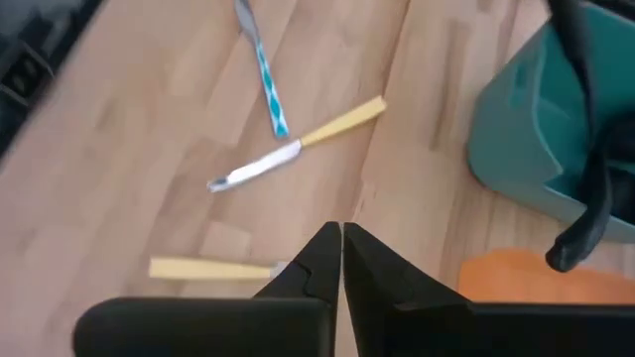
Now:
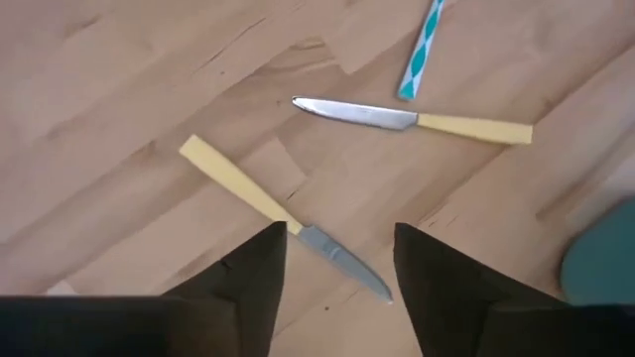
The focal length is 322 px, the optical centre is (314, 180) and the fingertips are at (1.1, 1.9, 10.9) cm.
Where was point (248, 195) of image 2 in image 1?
[218, 273]
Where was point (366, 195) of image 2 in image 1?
[303, 216]
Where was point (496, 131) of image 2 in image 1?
[359, 115]
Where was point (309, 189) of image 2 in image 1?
[259, 239]
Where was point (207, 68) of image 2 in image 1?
[137, 205]
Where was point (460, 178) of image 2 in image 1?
[359, 160]
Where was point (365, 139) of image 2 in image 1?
[276, 180]
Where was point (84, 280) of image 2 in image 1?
out of view
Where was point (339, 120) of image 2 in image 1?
[249, 179]
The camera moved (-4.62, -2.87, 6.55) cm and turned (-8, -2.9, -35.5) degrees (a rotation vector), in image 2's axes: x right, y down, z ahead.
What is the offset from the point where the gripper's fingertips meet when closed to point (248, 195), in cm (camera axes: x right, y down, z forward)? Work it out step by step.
In image 1: (218, 273)
Lens distortion: small
Corrected for the turn = (218, 273) rotated by (8, 2.9, 35.5) degrees = (214, 162)
Parallax in x = 214 − 248 = -34 px
Pixels from centre = 214 − 314 = -100 px
Depth = (focal length × move right − pixels from centre × move ahead) / parallax = (322 × (-4.62) − (-100) × 6.55) / (-34) = (-1487.64 − (-655)) / (-34) = -832.64 / (-34) = 24.5 cm
Right of the camera = (x − centre x) × depth / focal length = (248 − 314) × 24.5 / 322 = -5.0 cm
Down from the camera = (y − centre y) × depth / focal length = (195 − 180) × 24.5 / 322 = 1.1 cm
From the fingertips = (right, down, depth) − fingertips = (-5.0, 1.1, 24.5) − (1.1, 1.9, 10.9) = (-6.1, -0.8, 13.6) cm
Between the fingers? no
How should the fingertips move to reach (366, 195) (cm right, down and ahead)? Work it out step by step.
In image 1: (303, 216)
Lens distortion: small
Corrected for the turn = (303, 216) rotated by (8, 2.9, 35.5) degrees = (313, 166)
Parallax in x = 313 − 366 = -53 px
Pixels from centre = 313 − 314 = -1 px
Depth = (focal length × move right − pixels from centre × move ahead) / parallax = (322 × (-4.62) − (-1) × 6.55) / (-53) = (-1487.64 − (-6.55)) / (-53) = -1481.09 / (-53) = 27.9 cm
Right of the camera = (x − centre x) × depth / focal length = (366 − 314) × 27.9 / 322 = 4.5 cm
Down from the camera = (y − centre y) × depth / focal length = (195 − 180) × 27.9 / 322 = 1.3 cm
From the fingertips = (right, down, depth) − fingertips = (4.5, 1.3, 27.9) − (1.1, 1.9, 10.9) = (3.4, -0.6, 17.0) cm
Between the fingers? no
